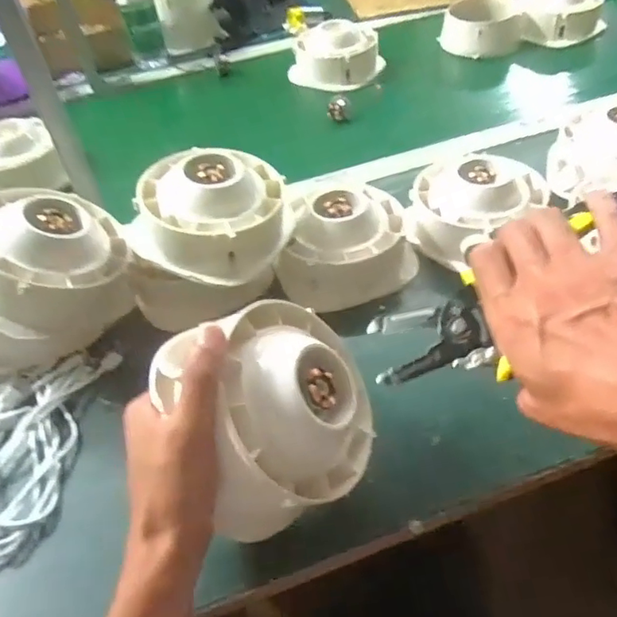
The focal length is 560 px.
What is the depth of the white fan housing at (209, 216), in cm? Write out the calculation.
Opposite edges: (126, 226), (294, 225)
True size ≈ 15.2 cm
Size in the image = √((294 − 126)² + (226 − 225)²) = 168 px
Depth = focal length × true size / size in the image = 560 × 15.2 / 168 = 50.7 cm
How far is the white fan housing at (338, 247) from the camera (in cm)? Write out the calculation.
Opposite edges: (275, 266), (419, 265)
True size ≈ 14.0 cm
Size in the image = √((419 − 275)² + (266 − 265)²) = 144 px
Depth = focal length × true size / size in the image = 560 × 14.0 / 144 = 54.4 cm
